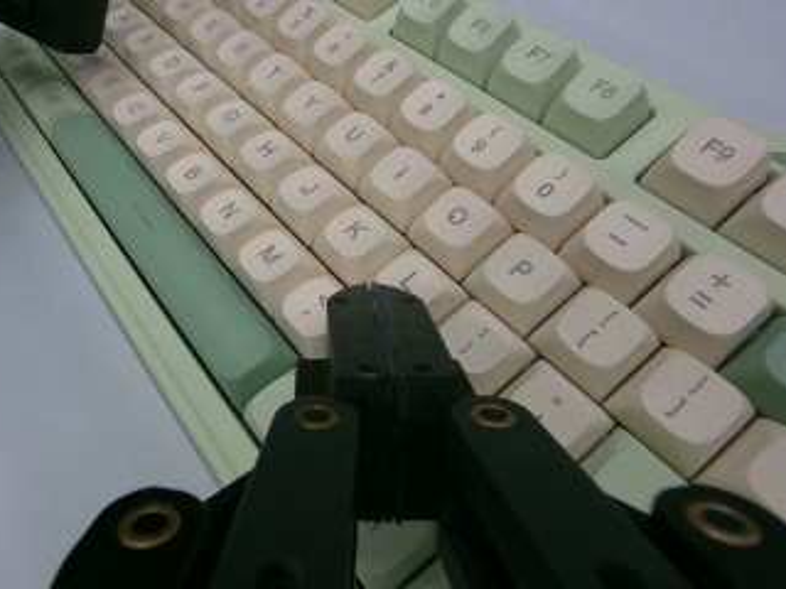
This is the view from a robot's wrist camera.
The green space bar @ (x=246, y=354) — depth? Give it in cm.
Somewhere near 11.8cm.
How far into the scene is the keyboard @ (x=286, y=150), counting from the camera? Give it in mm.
144mm, roughly.
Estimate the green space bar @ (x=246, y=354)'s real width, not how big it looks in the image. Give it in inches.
The green space bar @ (x=246, y=354): about 0.7in.
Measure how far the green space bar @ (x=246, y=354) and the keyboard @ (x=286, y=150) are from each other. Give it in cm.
Estimated: 5.9cm.
